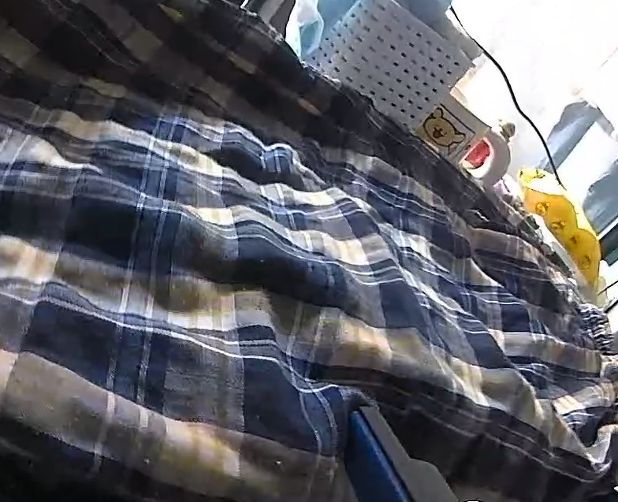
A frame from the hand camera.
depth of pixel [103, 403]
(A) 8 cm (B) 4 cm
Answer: (A) 8 cm
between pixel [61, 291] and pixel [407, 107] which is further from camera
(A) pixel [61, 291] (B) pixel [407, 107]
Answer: (B) pixel [407, 107]
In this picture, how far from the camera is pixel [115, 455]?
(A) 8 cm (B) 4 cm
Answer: (A) 8 cm
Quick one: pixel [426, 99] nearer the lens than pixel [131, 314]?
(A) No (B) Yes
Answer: (A) No
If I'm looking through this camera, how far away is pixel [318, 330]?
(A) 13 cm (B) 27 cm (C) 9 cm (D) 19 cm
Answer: (A) 13 cm
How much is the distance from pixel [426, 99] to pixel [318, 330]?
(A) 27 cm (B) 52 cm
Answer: (A) 27 cm
